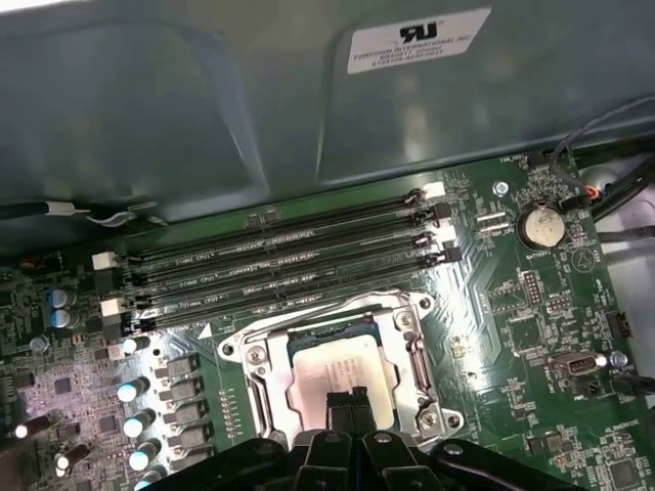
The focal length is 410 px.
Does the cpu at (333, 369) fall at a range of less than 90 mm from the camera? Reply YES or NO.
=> NO
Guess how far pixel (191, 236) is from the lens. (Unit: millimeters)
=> 190 mm
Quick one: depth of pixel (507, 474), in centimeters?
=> 9.6 cm
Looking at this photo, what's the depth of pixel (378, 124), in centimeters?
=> 13.6 cm
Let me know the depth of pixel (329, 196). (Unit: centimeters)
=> 19.6 cm
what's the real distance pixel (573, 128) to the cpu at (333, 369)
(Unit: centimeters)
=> 15.9 cm
